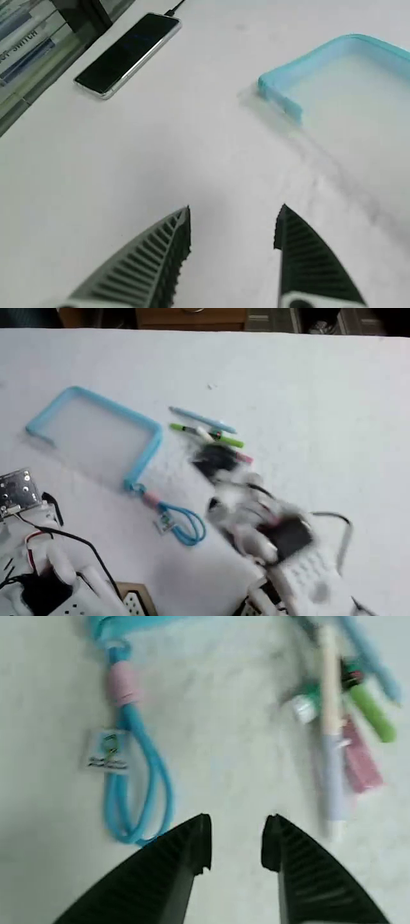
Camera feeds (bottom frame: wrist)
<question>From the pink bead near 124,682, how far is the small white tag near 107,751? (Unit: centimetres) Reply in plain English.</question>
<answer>Around 4.6 cm.</answer>
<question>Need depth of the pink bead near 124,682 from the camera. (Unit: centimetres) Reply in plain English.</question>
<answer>Roughly 24.7 cm from the viewpoint.</answer>
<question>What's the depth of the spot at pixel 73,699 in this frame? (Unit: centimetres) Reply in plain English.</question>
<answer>It's about 24.9 cm away.</answer>
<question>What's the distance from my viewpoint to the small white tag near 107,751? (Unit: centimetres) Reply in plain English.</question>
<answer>I'd say 24.4 cm.</answer>
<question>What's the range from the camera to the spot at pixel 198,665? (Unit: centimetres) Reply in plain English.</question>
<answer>26.0 cm, roughly.</answer>
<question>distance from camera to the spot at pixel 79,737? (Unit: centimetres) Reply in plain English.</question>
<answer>Depth: 24.5 cm.</answer>
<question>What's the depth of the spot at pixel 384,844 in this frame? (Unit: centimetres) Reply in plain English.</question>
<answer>24.8 cm, roughly.</answer>
